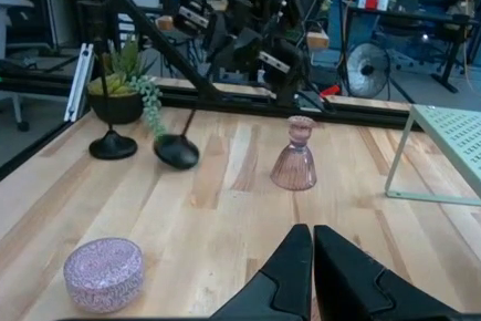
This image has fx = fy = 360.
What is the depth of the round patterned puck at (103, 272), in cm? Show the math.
Actual size ≈ 6.5 cm
Endpoints: (97, 239), (111, 311)
Apparent size = sqrt((111 - 97)^2 + (311 - 239)^2) = 73 px
Depth = focal length * actual size / apparent size = 360 * 6.5 / 73 = 32.1 cm
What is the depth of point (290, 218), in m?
0.45
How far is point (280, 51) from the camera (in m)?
0.49
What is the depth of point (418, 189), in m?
0.55
